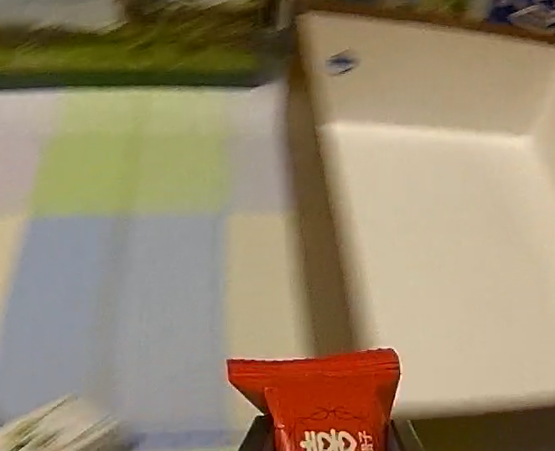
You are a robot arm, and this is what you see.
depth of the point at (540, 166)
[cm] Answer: Estimated at 53.8 cm.
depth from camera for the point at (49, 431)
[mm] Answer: Estimated at 282 mm.
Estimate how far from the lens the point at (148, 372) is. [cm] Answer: Approximately 35.4 cm.
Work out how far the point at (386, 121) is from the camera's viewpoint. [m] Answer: The depth is 0.542 m.
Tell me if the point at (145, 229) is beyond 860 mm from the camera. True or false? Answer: false
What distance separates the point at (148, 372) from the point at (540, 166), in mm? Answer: Roughly 392 mm in a straight line.
